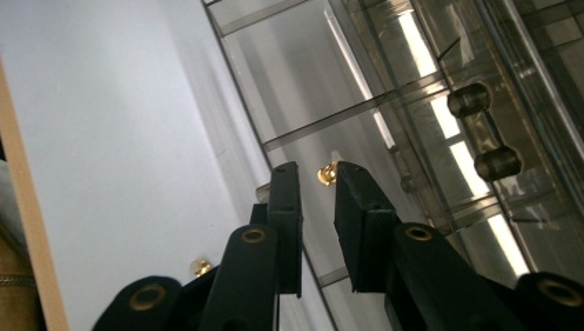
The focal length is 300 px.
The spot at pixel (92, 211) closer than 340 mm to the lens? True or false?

True.

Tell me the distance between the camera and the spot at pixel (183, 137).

Its depth is about 192 mm.

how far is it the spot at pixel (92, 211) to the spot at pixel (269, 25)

About 166 mm.

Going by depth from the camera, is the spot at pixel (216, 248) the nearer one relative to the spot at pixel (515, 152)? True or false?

False.

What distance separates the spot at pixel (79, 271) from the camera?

That's 179 mm.

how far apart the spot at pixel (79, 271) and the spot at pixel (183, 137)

Approximately 102 mm.

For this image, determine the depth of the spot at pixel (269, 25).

The spot at pixel (269, 25) sits about 205 mm away.

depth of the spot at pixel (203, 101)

Depth: 196 mm.

